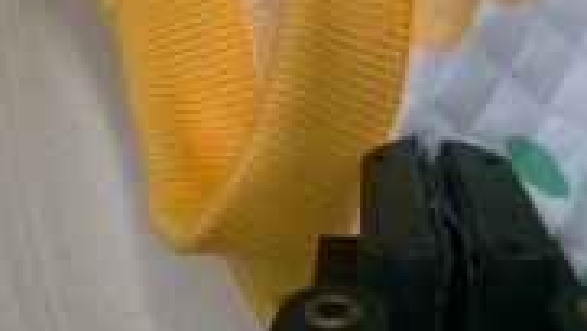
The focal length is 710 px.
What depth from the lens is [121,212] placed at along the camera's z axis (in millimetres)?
136

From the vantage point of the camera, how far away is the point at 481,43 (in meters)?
0.10

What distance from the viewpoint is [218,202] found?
0.291ft

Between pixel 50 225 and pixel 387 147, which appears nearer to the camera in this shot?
pixel 387 147

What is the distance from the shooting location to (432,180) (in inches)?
3.64

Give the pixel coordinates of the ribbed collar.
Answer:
(283, 11)

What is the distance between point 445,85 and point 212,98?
0.107 feet

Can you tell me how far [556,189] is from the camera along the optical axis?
9.4cm

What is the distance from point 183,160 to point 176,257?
3.8cm

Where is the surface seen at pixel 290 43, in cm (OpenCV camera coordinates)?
(0.0, -1.5, 8.7)

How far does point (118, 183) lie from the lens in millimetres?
139

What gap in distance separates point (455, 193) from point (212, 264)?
0.186ft

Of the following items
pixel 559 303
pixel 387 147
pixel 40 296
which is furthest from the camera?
pixel 40 296

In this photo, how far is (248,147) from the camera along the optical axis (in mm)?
88

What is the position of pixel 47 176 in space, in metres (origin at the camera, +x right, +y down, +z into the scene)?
(-0.047, 0.002, 0.143)

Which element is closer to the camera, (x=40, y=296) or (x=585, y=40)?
(x=585, y=40)

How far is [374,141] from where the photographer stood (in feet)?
0.31
